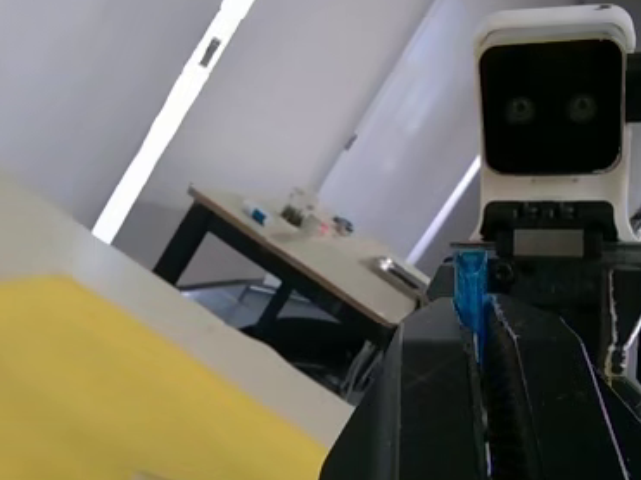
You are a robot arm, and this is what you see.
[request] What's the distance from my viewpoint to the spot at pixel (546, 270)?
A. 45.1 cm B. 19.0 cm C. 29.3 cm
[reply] B
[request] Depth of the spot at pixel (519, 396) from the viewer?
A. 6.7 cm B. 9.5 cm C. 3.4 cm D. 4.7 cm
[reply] A
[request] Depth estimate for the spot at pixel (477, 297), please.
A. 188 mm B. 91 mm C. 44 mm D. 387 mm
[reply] B
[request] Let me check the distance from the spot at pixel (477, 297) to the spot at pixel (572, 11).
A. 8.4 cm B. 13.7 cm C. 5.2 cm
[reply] B
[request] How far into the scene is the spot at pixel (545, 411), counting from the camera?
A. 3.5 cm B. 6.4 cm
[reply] B
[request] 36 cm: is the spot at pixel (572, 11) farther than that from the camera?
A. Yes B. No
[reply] B
